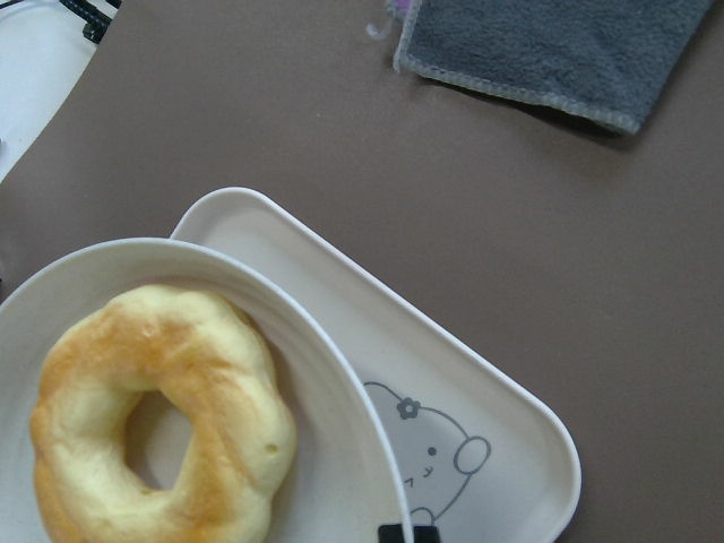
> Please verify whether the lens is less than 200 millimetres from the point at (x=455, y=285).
No.
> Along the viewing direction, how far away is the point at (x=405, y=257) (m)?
0.251 metres.
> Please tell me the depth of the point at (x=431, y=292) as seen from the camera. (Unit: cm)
24.6 centimetres.
